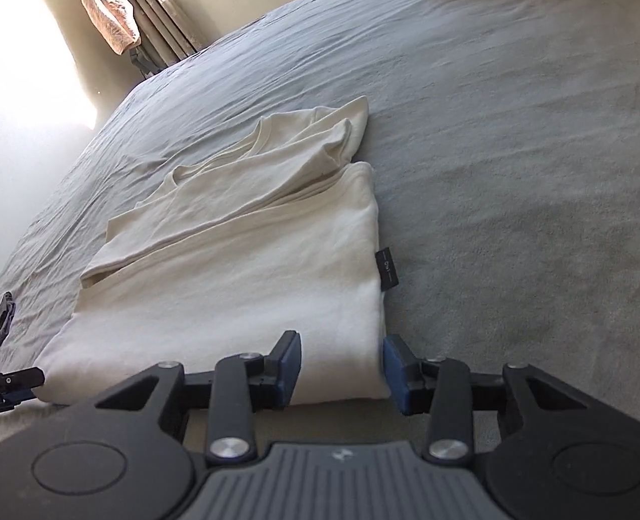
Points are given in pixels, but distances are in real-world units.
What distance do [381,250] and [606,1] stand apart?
0.448 metres

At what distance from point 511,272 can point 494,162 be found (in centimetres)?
8.9

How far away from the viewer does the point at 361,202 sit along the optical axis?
0.768ft

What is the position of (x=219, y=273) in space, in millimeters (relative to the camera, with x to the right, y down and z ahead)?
(-75, 10, 271)

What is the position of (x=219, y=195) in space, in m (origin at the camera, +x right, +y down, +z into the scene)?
(-0.099, -0.063, 0.354)

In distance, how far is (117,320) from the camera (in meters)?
0.290

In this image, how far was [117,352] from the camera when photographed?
23.2 centimetres

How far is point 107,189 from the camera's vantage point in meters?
0.663

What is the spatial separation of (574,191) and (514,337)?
9.7cm

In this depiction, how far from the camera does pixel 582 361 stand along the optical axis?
0.410 ft

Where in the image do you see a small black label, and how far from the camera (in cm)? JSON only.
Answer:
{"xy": [385, 269], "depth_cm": 19.6}

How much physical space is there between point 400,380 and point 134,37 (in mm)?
2680

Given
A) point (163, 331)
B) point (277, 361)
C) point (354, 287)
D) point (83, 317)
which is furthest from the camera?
point (83, 317)

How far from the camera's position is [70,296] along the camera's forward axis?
43.4 centimetres

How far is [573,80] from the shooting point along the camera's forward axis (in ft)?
0.759

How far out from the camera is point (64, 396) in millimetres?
235

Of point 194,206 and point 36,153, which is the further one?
point 36,153

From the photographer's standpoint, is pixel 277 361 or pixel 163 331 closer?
pixel 277 361
